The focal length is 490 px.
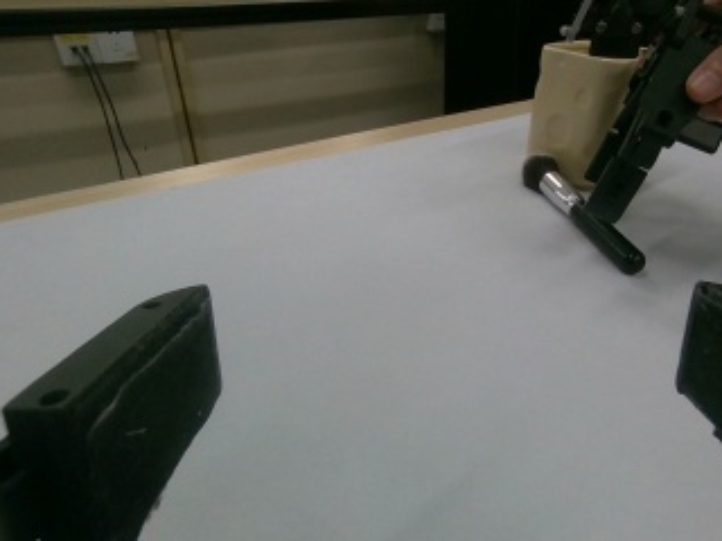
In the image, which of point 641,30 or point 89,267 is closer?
point 641,30

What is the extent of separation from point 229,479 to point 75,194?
384 mm

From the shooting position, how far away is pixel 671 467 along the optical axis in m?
0.193

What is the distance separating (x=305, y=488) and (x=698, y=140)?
290 mm

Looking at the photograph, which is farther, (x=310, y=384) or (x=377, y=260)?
(x=377, y=260)

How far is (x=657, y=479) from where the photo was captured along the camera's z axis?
7.44 inches

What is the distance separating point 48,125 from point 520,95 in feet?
3.943

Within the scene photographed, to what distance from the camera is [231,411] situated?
0.229 meters

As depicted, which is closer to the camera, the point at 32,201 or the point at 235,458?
the point at 235,458

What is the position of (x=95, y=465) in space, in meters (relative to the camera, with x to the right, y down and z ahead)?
(-0.033, 0.024, 0.063)

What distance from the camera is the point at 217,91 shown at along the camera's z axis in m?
1.485

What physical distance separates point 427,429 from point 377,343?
60 mm

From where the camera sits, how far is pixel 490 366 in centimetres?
24.5

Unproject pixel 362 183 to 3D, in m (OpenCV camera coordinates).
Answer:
(0.002, -0.077, 0.436)

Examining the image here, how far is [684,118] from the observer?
257 millimetres

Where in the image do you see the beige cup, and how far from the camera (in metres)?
(569, 102), 0.392 metres

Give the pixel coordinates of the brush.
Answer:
(587, 222)

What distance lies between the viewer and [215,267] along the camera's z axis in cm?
33.0

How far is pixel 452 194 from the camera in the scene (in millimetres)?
415
